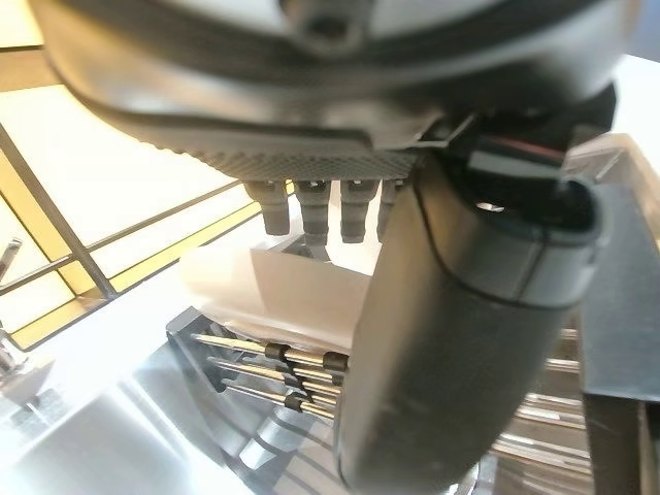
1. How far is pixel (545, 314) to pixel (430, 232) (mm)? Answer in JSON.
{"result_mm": 26}
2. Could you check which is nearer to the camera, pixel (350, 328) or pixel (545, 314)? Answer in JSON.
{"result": "pixel (545, 314)"}
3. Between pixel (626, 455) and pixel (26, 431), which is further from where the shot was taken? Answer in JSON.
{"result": "pixel (26, 431)"}
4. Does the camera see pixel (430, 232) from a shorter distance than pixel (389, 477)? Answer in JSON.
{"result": true}
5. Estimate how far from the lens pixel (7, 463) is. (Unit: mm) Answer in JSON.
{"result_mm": 228}
